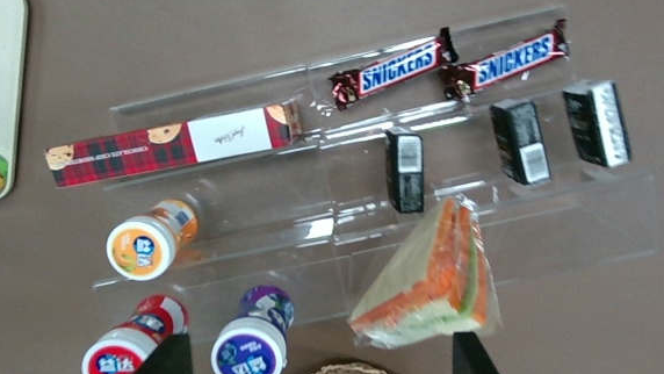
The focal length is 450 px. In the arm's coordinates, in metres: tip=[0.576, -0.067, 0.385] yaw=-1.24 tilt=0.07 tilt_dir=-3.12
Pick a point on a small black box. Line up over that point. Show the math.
Small black box: pixel (513, 117)
Going straight down, the gripper lands at: (354, 165)
Offset right in the picture ≈ 0.143 m
Offset up in the picture ≈ 0.061 m
Picture right, in the arm's axes = (cos(yaw), sin(yaw)) = (cos(-1.24), sin(-1.24)) = (0.325, -0.946)
Picture up, in the arm's axes = (-sin(yaw), cos(yaw)) = (0.946, 0.325)
Move = offset right * picture right + offset up * picture up = 0.143 * (0.325, -0.946) + 0.061 * (0.946, 0.325) = (0.104, -0.115) m
New position = tip + move = (0.576, -0.067) + (0.104, -0.115) = (0.680, -0.182) m
Distance to move = sqrt(0.104^2 + (-0.115)^2) = 0.155 m
Already lined up (within 0.02 m)? 0.155 >= 0.02, so no
